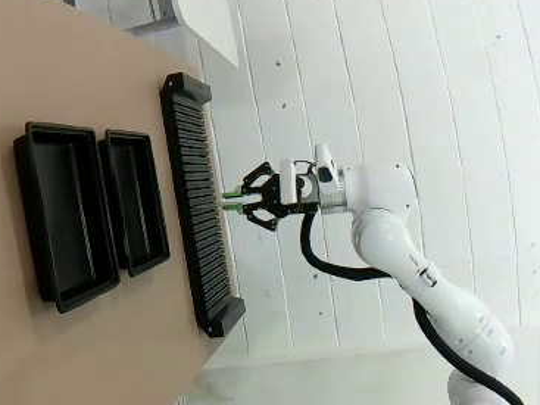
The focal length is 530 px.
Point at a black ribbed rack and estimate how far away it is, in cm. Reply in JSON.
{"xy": [218, 308], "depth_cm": 100.9}
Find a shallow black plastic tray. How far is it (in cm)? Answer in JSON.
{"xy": [58, 156], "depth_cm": 57.3}
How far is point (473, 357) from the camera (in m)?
0.83
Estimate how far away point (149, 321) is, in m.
0.76
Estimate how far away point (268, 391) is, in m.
2.17
